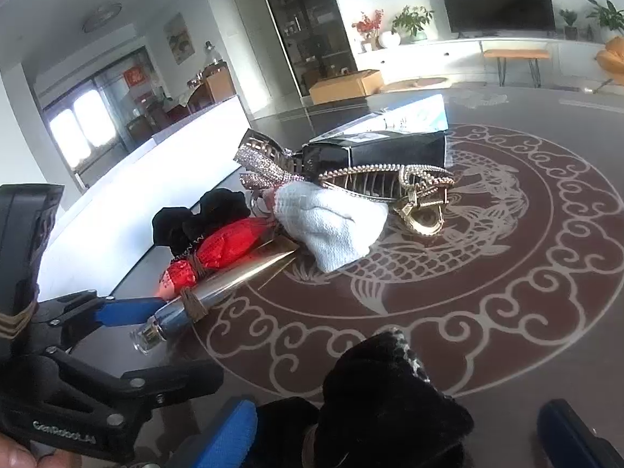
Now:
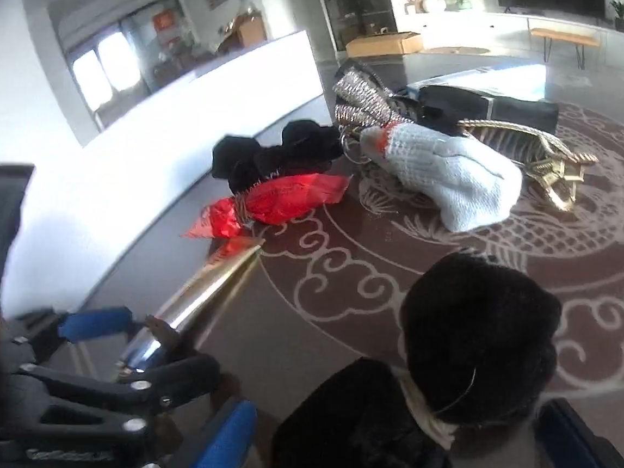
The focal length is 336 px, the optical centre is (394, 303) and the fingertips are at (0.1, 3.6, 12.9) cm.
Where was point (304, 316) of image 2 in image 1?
[214, 356]
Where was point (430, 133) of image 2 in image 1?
[304, 188]
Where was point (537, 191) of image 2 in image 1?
[402, 222]
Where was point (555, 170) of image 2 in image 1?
[410, 200]
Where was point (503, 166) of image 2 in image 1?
[359, 208]
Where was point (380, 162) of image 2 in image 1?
[276, 218]
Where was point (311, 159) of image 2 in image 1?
[223, 222]
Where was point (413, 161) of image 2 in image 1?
[289, 216]
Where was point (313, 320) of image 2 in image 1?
[218, 358]
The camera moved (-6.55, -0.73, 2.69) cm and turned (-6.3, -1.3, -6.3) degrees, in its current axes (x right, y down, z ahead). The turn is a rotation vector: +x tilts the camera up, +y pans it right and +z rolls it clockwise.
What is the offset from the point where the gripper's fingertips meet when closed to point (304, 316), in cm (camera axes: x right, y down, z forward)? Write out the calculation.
In image 1: (214, 356)
Lens distortion: too large to triangulate
Estimated depth ≈ 16.1 cm
Right of the camera = (x − centre x) × depth ÷ focal length = (304 − 394) × 16.1 ÷ 336 = -4.3 cm
Down from the camera = (y − centre y) × depth ÷ focal length = (316 − 303) × 16.1 ÷ 336 = 0.6 cm
From the fingertips = (right, down, depth) − fingertips = (-4.3, 0.6, 16.1) − (0.1, 3.6, 12.9) = (-4.4, -3.0, 3.2) cm
Is that point where the fingertips would close? no
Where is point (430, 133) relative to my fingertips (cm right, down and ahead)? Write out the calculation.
In image 1: (304, 188)
Lens distortion: too large to triangulate
Estimated depth ≈ 17.0 cm
Right of the camera ≈ 2.0 cm
Down from the camera ≈ -9.6 cm
From the fingertips = (right, down, depth) − fingertips = (2.0, -9.6, 17.0) − (0.1, 3.6, 12.9) = (1.9, -13.2, 4.1) cm
Is that point where the fingertips would close? no
